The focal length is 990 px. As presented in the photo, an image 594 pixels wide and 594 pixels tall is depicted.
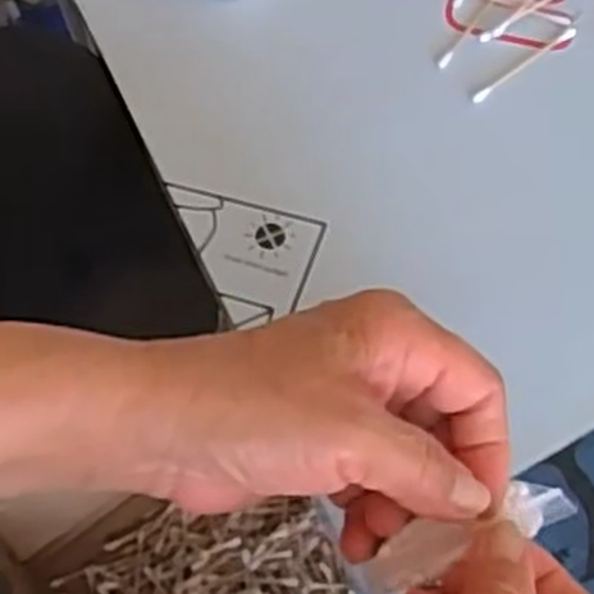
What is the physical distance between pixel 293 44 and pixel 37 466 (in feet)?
0.978

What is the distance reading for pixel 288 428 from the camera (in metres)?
0.285

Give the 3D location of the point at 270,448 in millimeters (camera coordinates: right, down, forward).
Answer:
(-7, 41, 286)

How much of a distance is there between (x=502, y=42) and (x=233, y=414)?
0.305 meters

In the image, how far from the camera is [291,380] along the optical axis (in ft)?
0.955

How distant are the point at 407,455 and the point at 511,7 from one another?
31.3 cm

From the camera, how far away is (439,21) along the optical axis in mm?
519

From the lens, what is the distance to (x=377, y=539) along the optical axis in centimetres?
33.4

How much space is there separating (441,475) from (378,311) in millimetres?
51

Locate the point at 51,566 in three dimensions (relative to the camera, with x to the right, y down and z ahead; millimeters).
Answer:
(-194, 210, 837)

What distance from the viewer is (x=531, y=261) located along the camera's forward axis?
0.457 meters

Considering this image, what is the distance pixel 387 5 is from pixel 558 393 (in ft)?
0.758

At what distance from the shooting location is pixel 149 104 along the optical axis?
516mm

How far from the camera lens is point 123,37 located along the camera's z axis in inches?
21.47

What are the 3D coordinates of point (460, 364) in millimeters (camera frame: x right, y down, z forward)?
(52, 21, 322)

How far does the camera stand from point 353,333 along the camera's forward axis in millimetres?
304

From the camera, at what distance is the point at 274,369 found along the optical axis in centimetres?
29.3
